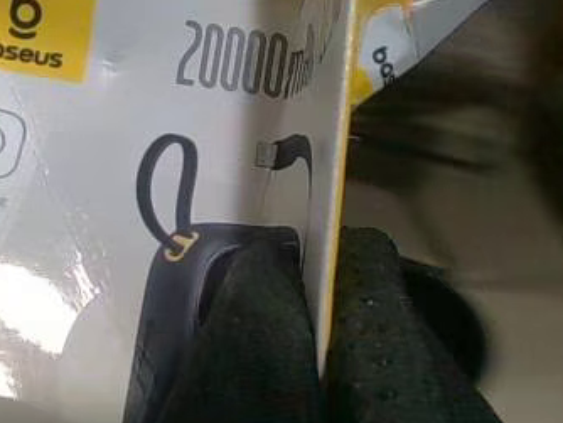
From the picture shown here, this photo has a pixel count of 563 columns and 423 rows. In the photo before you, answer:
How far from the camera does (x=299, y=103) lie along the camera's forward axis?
0.338 feet

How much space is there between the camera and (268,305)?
7.0 cm

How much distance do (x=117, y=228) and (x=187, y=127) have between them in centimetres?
2.0

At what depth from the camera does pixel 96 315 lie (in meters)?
0.102

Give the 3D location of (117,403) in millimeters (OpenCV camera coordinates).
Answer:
(-24, 28, 97)

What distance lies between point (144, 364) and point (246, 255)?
0.089ft

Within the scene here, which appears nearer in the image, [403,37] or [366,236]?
[366,236]

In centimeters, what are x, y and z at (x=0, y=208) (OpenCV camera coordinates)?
(-4.4, 0.0, 10.4)

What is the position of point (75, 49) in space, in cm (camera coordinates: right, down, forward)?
(-3.5, -2.7, 11.3)

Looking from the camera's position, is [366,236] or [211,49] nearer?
[366,236]

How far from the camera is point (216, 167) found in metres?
0.109

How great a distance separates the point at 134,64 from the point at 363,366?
7.1 centimetres

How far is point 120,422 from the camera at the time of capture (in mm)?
96

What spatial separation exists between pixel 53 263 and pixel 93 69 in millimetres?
33

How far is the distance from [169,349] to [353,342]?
3.9cm

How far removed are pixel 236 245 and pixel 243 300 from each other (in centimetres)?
3.2

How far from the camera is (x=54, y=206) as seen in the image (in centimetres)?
10.7

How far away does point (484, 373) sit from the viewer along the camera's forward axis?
80.6 centimetres

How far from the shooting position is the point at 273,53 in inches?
4.52

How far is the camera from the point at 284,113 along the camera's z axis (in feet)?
0.358
